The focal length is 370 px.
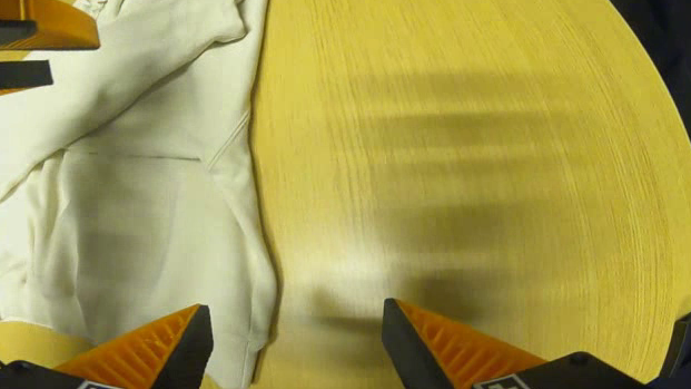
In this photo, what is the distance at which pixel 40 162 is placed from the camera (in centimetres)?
30.3

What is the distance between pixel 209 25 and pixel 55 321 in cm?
38.8

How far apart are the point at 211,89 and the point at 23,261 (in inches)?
12.77

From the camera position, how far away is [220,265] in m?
0.251

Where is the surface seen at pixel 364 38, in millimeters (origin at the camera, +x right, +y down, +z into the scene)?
(20, -153, 285)

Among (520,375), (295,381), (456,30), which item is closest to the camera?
(520,375)

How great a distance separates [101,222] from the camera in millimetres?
274

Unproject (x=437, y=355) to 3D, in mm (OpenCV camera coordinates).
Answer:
(33, 63, 109)

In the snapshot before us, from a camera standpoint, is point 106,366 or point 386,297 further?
point 386,297

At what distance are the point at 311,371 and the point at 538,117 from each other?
26.8 centimetres

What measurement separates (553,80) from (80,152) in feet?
1.501

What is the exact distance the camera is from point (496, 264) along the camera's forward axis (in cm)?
22.6

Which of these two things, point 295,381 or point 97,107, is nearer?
point 295,381

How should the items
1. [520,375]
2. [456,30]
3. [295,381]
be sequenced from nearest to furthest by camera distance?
1. [520,375]
2. [295,381]
3. [456,30]

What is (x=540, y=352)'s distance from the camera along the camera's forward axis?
0.203 m

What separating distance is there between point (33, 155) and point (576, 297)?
21.52 inches

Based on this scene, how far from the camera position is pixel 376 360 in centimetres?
22.4

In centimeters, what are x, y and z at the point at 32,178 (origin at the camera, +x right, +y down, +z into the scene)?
(-36.4, -0.5, 30.1)

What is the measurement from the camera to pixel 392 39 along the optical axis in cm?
28.0

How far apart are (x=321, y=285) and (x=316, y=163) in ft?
0.335

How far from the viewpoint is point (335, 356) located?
0.230 metres

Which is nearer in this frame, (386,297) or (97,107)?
(386,297)

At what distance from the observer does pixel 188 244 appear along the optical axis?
26.0cm
